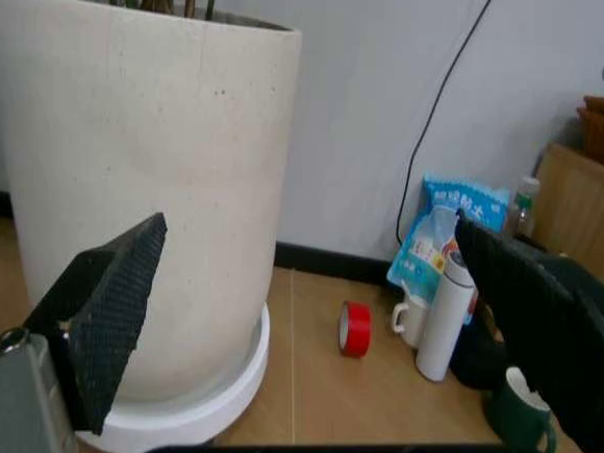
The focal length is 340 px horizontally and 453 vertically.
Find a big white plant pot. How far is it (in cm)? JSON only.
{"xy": [134, 112], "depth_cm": 32.2}
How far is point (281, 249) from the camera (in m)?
0.965
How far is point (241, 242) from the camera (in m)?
0.429
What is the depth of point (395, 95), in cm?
82.8
